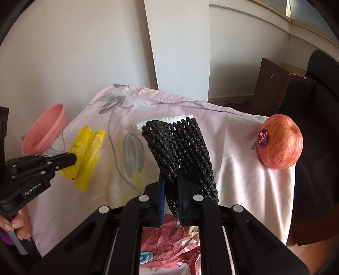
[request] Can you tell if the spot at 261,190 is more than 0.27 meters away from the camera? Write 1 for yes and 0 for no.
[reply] 0
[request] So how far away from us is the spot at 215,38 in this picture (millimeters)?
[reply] Roughly 616 millimeters from the viewpoint.
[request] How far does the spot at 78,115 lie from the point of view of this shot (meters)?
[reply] I'd estimate 0.298 meters.
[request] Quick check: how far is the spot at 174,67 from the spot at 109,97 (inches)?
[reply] They're about 14.0 inches apart.
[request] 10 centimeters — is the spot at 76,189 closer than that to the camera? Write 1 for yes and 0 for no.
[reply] 0
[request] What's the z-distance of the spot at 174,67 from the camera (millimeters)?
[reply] Its depth is about 538 millimeters.
